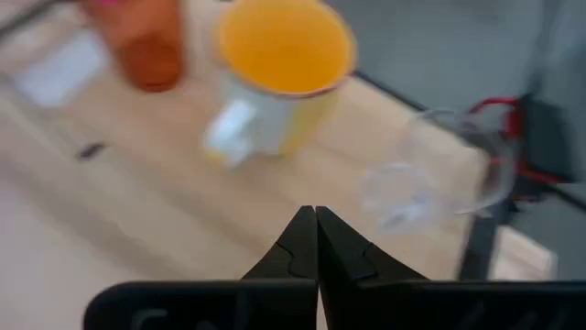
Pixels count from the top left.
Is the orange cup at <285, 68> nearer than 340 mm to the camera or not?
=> yes
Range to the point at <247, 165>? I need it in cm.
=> 24.9 cm
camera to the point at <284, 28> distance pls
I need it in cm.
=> 19.7 cm
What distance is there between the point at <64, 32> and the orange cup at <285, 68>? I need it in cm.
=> 22.2 cm
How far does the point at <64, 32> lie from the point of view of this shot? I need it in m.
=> 0.269 m
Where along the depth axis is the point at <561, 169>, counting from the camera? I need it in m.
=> 1.429 m
